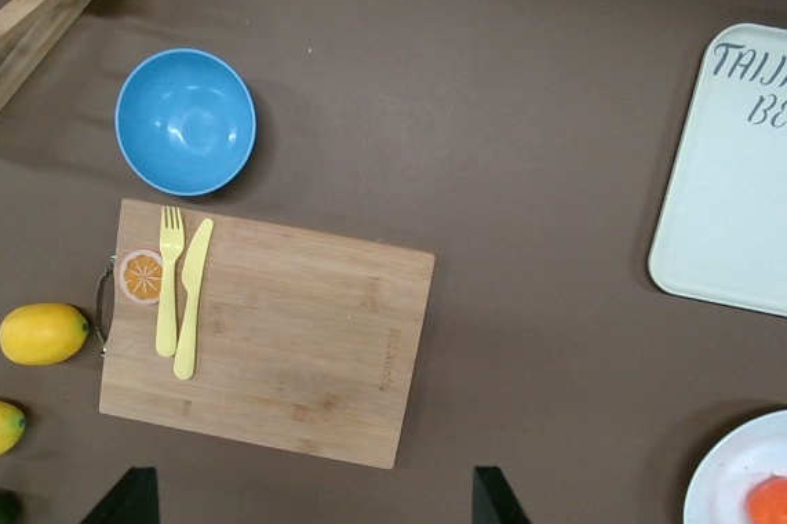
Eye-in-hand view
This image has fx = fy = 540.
What's the image-vertical offset of the yellow plastic knife at (195, 262) from the gripper's line in the wrist camera?
=> 4.2 cm up
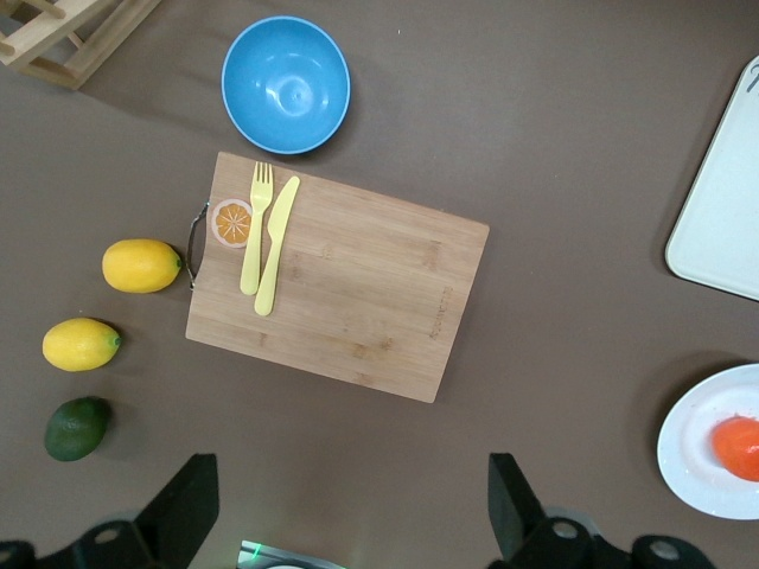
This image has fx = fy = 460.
What's the image-vertical offset of the yellow plastic knife at (280, 212) from the gripper's line in the wrist camera?
=> 11.9 cm up
